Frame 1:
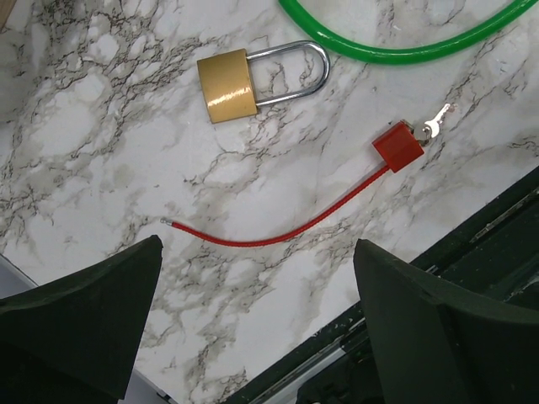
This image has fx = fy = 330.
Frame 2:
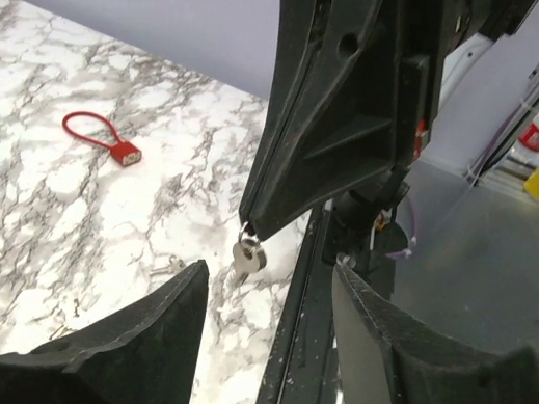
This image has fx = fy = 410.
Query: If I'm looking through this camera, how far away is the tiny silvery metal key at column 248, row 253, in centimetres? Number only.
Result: 17.1
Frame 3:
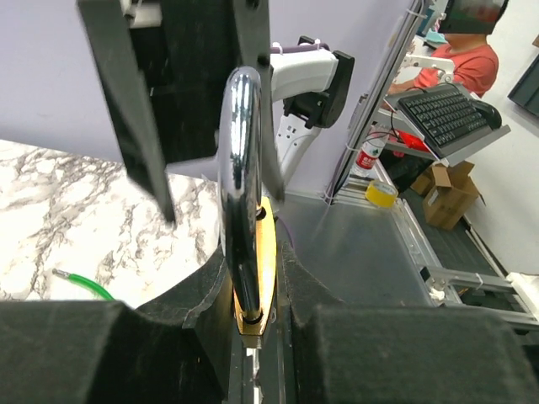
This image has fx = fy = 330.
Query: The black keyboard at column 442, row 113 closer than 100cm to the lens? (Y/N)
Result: Y.
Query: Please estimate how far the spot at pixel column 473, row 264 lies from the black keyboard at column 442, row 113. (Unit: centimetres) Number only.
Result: 202.6
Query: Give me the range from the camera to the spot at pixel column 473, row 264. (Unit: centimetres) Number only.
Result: 232.8
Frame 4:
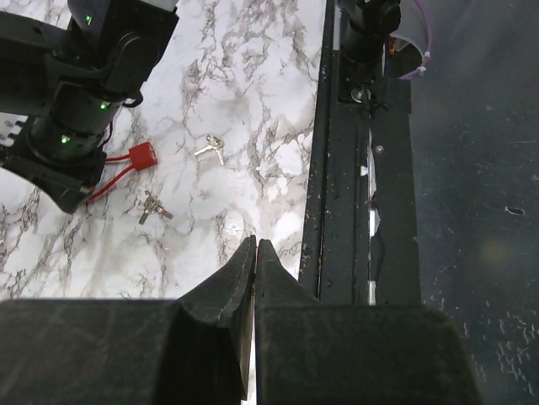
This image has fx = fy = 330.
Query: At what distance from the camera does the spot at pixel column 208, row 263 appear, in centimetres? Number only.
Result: 42.2
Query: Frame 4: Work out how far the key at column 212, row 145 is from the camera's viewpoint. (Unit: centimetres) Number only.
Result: 48.9
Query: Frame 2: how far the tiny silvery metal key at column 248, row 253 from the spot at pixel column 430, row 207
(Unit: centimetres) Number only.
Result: 64.9
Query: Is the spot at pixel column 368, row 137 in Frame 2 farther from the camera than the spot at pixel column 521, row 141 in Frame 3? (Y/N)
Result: N.
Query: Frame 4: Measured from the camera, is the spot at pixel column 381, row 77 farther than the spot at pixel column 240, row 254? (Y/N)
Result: Y.
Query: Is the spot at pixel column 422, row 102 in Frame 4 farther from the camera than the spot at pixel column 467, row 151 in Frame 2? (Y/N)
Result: N.
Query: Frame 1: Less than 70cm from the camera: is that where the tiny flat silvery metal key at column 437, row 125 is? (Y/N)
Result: Y.
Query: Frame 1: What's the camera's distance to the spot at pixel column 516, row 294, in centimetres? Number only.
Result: 32.0
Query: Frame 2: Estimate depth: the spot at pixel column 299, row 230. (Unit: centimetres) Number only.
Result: 61.5
